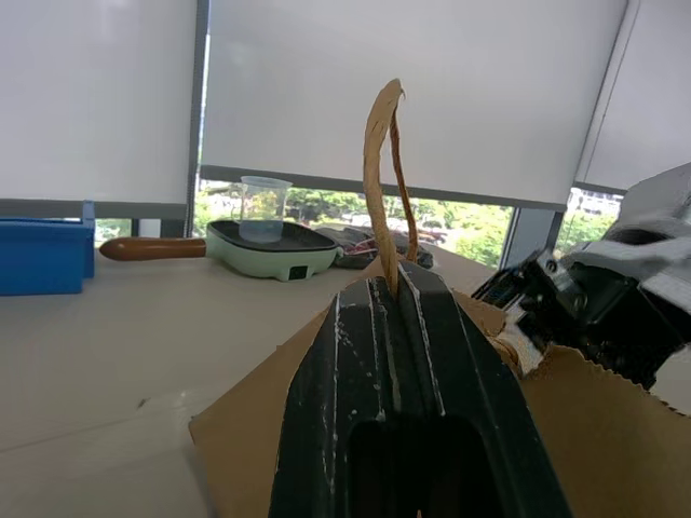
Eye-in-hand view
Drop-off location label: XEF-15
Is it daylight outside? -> Yes, bright daylight
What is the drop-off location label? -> The drop-off location label is XEF-15.
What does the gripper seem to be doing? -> Holding a paper bag by its handle
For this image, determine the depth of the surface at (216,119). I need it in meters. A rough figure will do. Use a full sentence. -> The estimated depth of the surface at (216,119) from the camera is 0.77 metres.
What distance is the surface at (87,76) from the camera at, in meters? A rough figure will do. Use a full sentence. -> The distance from the camera to the surface at (87,76) is 0.64 metres.
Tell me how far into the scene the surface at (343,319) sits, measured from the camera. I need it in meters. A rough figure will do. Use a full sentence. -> Seen from the camera, the surface at (343,319) lies at a depth of 0.07 metres.
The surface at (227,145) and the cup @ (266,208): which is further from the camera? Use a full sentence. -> For the surface at (227,145) versus the cup @ (266,208), the deeper object is the surface at (227,145).
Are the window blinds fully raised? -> No, mostly lowered
